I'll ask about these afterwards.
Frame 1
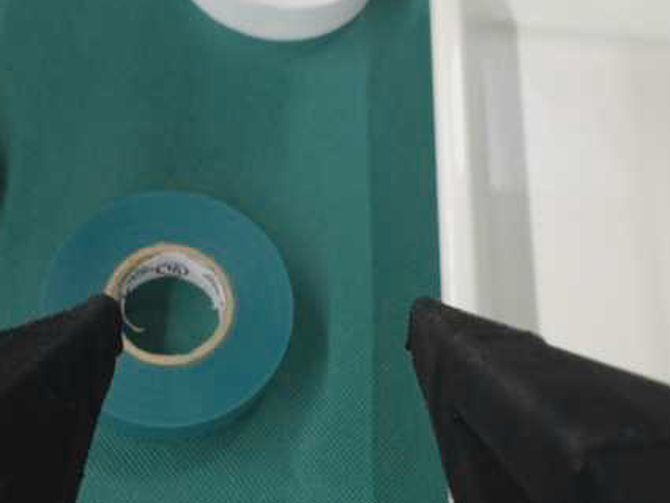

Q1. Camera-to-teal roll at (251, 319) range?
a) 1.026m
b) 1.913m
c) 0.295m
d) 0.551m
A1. c)

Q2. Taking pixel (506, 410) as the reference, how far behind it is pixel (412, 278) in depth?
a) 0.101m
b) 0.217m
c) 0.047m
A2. b)

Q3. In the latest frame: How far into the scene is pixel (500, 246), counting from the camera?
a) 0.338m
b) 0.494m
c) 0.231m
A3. a)

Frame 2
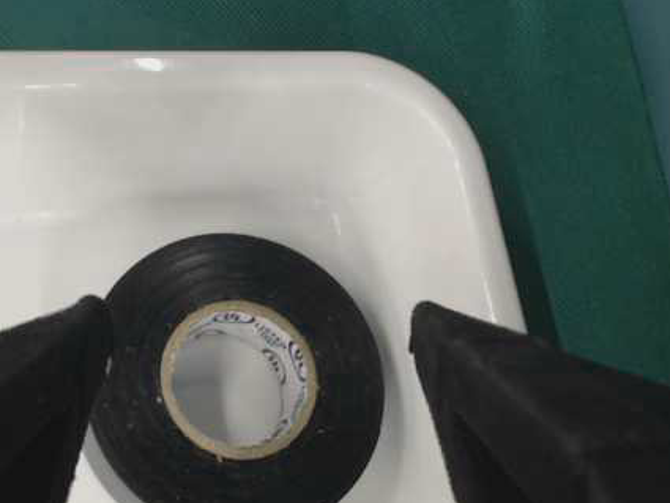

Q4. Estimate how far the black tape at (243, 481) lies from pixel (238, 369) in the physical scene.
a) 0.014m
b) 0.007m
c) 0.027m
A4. c)

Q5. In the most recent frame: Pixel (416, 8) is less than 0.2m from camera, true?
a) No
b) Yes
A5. a)

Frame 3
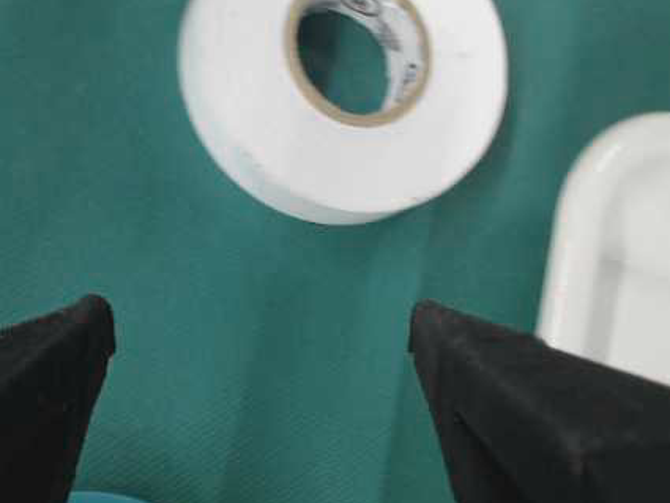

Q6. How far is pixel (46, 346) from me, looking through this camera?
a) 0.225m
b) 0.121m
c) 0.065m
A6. b)

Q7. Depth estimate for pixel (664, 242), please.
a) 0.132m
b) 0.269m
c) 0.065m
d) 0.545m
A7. b)

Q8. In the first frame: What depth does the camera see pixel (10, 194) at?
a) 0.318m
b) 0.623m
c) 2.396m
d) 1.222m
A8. a)

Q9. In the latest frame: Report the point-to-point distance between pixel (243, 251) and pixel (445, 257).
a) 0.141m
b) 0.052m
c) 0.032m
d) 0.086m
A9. b)

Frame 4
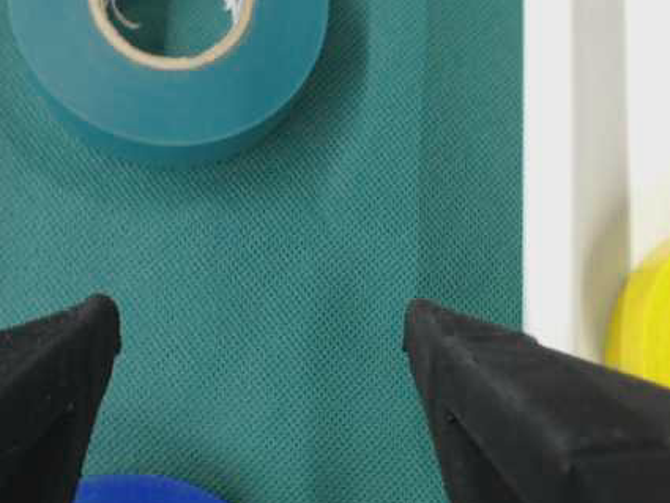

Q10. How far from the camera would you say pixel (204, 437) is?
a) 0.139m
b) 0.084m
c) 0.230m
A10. c)

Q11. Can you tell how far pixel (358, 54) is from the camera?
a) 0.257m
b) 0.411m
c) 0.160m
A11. a)

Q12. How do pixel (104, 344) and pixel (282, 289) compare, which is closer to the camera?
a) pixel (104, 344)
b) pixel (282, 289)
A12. a)

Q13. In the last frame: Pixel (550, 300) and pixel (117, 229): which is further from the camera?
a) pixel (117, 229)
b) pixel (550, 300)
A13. a)

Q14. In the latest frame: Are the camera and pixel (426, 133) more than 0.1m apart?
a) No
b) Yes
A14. b)

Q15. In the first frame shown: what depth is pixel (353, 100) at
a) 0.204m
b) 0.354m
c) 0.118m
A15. b)

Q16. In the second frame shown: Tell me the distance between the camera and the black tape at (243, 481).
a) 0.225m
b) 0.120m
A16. a)

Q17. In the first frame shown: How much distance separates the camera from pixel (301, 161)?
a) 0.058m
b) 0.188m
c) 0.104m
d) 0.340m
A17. d)

